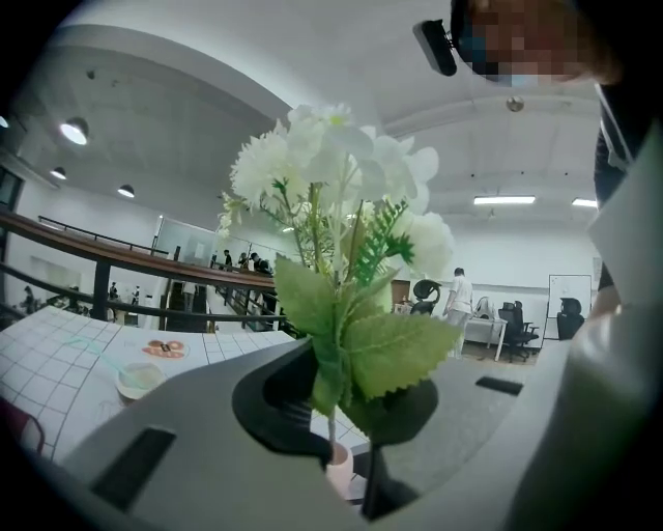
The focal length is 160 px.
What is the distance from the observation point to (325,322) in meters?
0.083

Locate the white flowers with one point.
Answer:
(332, 177)

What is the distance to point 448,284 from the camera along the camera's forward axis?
10.689ft

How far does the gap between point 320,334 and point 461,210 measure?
480.7cm

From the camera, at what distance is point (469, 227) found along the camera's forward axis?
3142mm

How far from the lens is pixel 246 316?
0.780 metres

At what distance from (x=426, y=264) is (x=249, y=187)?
0.423 ft

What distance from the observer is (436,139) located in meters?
1.833

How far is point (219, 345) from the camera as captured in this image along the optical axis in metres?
0.427

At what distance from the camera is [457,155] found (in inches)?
77.14

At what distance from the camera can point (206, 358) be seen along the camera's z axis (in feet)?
1.108

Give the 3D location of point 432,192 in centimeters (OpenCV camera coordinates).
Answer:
(236.6, -164.3, 307.3)

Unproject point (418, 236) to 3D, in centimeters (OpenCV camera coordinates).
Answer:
(5.5, -1.7, 9.1)
